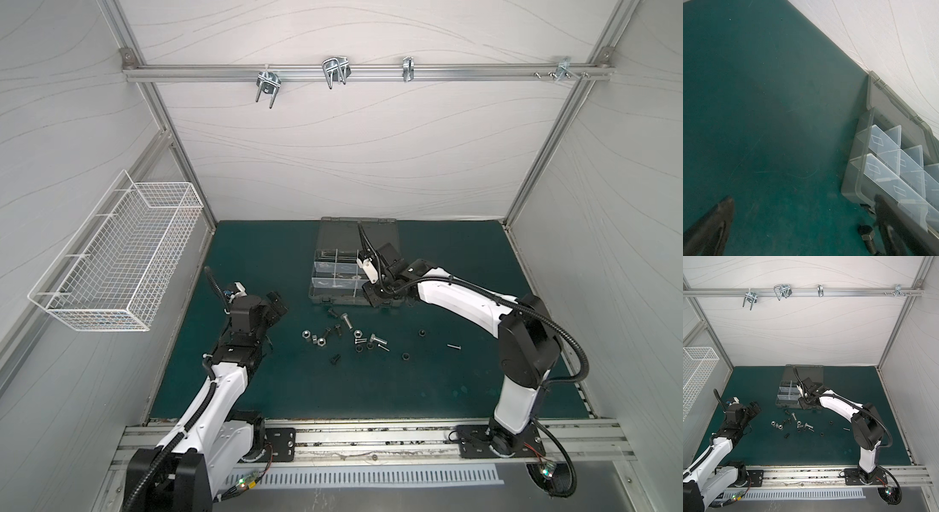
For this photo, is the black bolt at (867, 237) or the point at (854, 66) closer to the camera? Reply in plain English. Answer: I'd say the black bolt at (867, 237).
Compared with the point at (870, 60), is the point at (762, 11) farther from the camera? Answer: No
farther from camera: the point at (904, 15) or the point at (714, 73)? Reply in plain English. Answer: My answer is the point at (904, 15).
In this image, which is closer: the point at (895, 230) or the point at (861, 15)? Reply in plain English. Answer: The point at (895, 230), I think.
